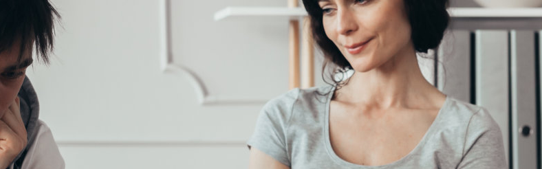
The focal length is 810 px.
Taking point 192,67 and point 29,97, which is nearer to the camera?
point 29,97

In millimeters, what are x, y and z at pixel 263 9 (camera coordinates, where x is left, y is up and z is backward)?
(19, 181, -1952)

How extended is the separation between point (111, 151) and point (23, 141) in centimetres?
94

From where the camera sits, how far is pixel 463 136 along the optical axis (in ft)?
4.34

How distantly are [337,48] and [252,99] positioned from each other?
73 cm

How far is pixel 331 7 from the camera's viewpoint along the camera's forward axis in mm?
1424

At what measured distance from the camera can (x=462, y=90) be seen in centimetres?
197

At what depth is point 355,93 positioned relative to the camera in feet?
4.77

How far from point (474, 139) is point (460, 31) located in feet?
2.27

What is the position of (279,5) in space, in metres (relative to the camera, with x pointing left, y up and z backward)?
(-0.02, 0.22, -2.21)

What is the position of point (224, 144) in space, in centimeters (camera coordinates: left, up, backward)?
(13, -16, -221)

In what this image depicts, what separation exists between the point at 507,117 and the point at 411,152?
28.8 inches

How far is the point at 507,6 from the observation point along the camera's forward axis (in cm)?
205

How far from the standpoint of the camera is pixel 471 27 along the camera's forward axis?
2.18 m

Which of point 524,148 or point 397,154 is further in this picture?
point 524,148

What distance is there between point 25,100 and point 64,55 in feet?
2.64

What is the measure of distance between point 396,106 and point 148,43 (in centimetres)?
96

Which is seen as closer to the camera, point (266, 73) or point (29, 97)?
point (29, 97)

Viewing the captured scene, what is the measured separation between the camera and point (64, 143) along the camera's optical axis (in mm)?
2160

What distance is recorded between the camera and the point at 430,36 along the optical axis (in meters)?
1.43

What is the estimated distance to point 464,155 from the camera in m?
1.31
